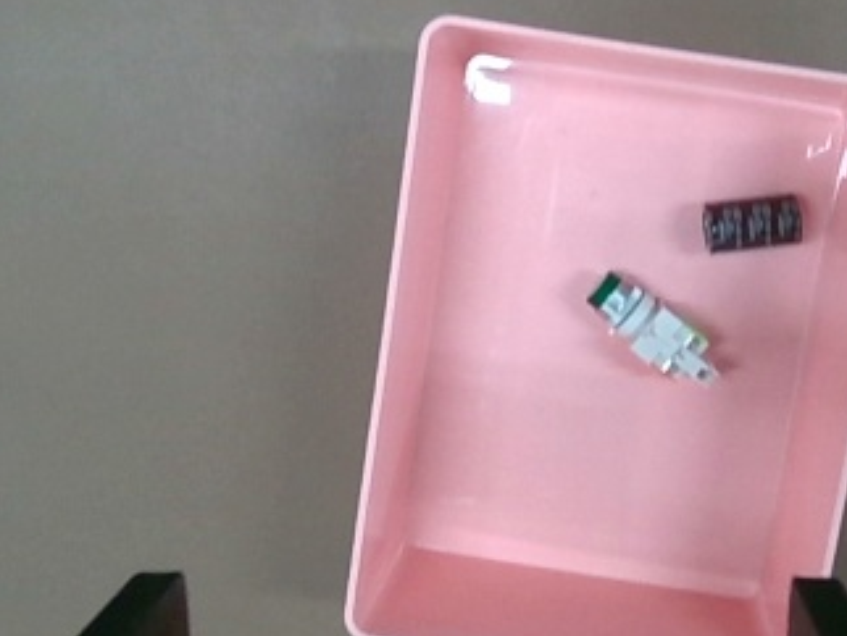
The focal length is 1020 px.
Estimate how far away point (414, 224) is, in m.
0.512
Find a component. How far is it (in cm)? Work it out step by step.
Position in the image: (635, 314)
Edges: (598, 289), (714, 380)
Apparent size = sqrt((714 - 598)**2 + (380 - 289)**2) = 147 px
Real size ~ 8.5 cm
Depth = focal length * real size / apparent size = 1020 * 8.5 / 147 = 59.0 cm
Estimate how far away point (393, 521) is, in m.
0.575
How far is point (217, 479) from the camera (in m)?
0.617
